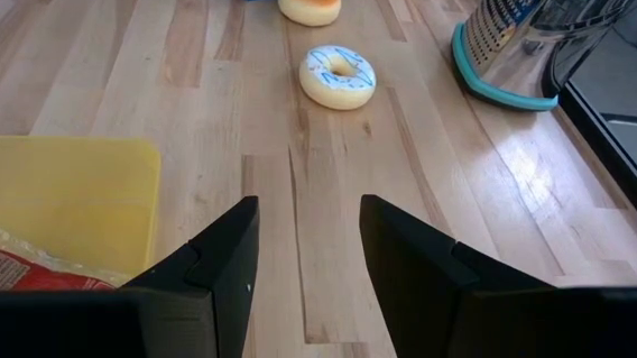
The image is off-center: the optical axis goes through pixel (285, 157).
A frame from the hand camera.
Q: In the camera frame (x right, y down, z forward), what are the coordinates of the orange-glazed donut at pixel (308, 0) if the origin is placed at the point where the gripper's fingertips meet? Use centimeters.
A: (2.3, -20.9, 34.8)
